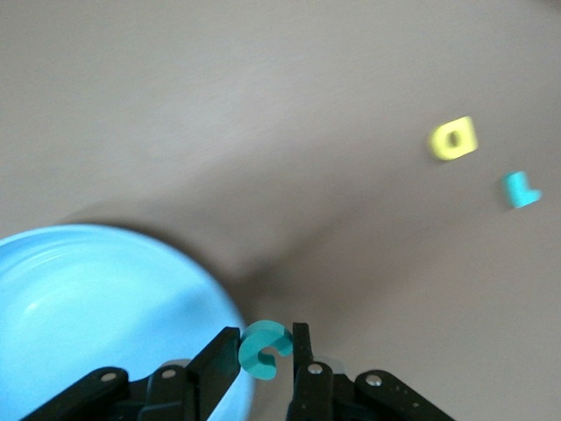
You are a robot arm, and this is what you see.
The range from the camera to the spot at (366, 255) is 23.9 centimeters.
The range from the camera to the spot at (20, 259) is 20.3 centimeters.
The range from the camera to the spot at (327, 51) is 21.6 centimeters.
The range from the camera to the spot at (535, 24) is 22.8 centimeters.
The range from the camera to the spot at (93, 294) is 21.8 centimeters.
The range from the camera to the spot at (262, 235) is 22.9 centimeters.
